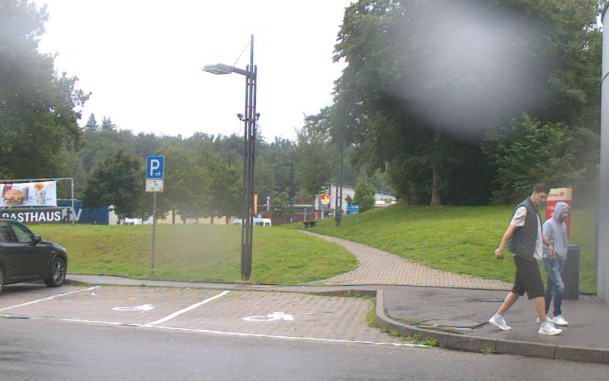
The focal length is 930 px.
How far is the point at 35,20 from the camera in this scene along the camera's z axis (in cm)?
5445

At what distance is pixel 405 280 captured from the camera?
69.9ft

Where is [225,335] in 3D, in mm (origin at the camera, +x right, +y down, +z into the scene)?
(-1135, 1983, 13272)

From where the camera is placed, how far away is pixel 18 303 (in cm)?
1884

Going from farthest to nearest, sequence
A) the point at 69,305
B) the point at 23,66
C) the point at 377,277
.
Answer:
the point at 23,66 > the point at 377,277 > the point at 69,305

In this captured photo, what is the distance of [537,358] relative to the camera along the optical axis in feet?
34.7

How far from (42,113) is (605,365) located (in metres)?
46.9

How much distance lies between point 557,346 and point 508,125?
34.3 m

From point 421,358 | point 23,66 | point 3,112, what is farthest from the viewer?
point 3,112

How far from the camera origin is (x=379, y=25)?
41.3 meters

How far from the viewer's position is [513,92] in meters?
45.5

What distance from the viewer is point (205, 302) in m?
18.3

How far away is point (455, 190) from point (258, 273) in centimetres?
2762

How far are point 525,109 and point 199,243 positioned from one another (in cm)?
2185

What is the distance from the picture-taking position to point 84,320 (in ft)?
50.3

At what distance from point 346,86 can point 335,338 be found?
109 feet

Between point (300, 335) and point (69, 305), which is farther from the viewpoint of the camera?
point (69, 305)

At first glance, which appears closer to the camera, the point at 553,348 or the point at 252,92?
the point at 553,348

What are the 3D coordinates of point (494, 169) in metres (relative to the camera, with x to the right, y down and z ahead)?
(9.82, -1.05, 47.78)

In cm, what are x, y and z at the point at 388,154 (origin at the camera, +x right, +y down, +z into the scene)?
(451, -183, 4974)

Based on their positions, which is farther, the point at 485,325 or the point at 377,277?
the point at 377,277

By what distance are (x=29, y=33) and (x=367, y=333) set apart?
4580 cm

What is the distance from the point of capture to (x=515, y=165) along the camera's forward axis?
40988 millimetres
